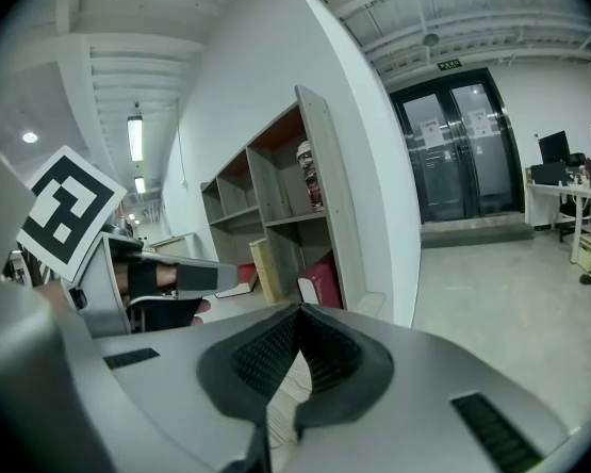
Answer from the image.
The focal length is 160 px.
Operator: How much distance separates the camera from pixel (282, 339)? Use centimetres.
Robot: 8.9 cm
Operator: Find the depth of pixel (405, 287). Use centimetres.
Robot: 61.2 cm
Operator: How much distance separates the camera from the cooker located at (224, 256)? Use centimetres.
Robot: no cooker in this image
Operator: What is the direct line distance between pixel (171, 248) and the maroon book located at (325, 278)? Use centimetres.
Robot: 162.2 cm
